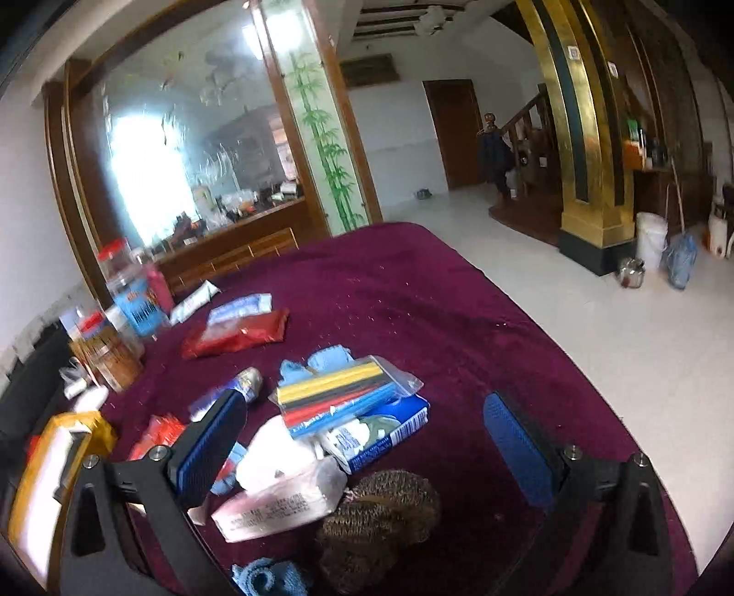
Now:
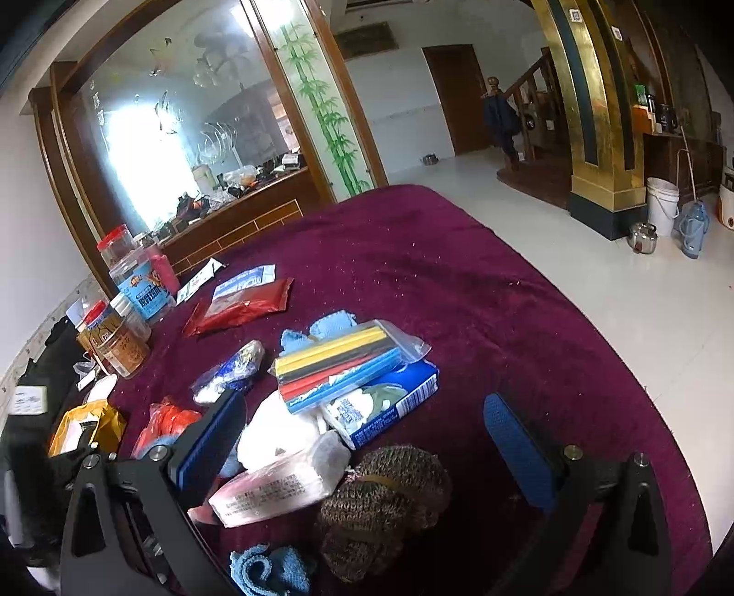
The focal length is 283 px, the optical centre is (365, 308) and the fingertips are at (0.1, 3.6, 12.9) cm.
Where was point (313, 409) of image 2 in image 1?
[312, 436]
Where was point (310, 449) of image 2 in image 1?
[314, 471]
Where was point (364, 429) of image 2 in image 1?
[360, 456]
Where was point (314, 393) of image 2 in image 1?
[316, 421]
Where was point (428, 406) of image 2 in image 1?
[419, 436]
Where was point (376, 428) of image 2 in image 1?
[372, 455]
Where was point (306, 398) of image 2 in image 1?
[308, 426]
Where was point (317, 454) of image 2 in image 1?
[320, 475]
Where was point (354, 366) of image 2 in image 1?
[353, 398]
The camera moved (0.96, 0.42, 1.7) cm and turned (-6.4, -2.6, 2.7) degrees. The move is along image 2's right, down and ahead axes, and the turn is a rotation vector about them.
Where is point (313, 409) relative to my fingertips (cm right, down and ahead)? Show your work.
Match in image 1: (312, 436)
Lens distortion: small
With the camera's turn undone = (312, 436) rotated by (6.4, 2.6, -2.7) degrees = (332, 401)
Disparity in x = 332 - 313 = 19 px
Pixels from centre = 332 - 365 = -33 px
Depth = (focal length * move right - pixels from centre * move ahead) / disparity = (283 * 0.96 - (-33) * 1.7) / 19 = (271.68 - (-56.1)) / 19 = 327.78 / 19 = 17.3 cm
Right of the camera ~ -3.4 cm
Down from the camera ~ 6.6 cm
Offset = (right, down, depth) - fingertips = (-3.4, 6.6, 17.3) - (0.1, 3.6, 12.9) = (-3.5, 3.0, 4.4) cm
Is that point where the fingertips would close? no
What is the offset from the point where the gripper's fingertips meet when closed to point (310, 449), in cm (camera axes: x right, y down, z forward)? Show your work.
Match in image 1: (314, 471)
Lens distortion: noticeable, but triangulation still works here
With the camera's turn undone = (314, 471) rotated by (6.4, 2.6, -2.7) degrees = (336, 432)
Disparity in x = 336 - 310 = 26 px
Pixels from centre = 336 - 365 = -29 px
Depth = (focal length * move right - pixels from centre * move ahead) / disparity = (283 * 0.96 - (-29) * 1.7) / 26 = (271.68 - (-49.3)) / 26 = 320.98 / 26 = 12.3 cm
Right of the camera ~ -2.7 cm
Down from the camera ~ 6.9 cm
Offset = (right, down, depth) - fingertips = (-2.7, 6.9, 12.3) - (0.1, 3.6, 12.9) = (-2.8, 3.3, -0.6) cm
Is that point where the fingertips would close? no
